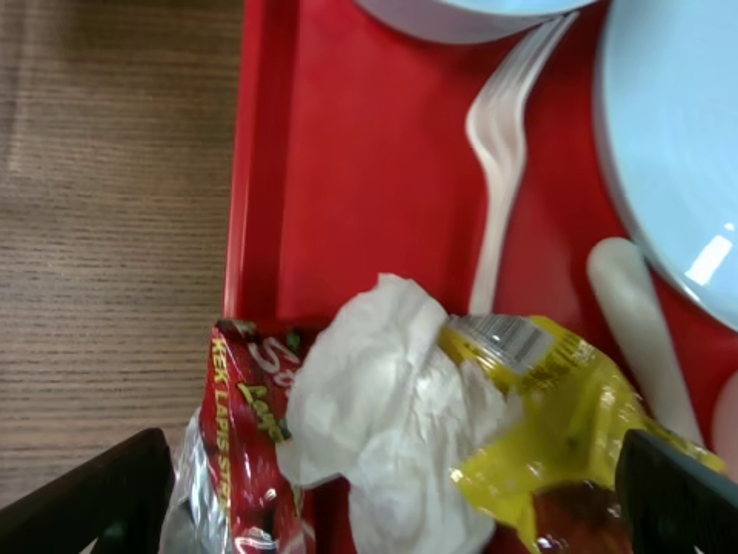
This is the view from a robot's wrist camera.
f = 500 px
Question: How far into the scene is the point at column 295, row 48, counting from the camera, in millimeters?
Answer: 163 millimeters

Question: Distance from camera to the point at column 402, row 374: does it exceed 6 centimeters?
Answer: yes

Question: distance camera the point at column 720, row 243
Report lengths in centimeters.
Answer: 18.6 centimeters

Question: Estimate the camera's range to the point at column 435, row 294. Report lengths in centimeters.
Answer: 17.2 centimeters

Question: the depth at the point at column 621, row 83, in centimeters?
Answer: 17.5 centimeters

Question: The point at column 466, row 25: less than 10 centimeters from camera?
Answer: no

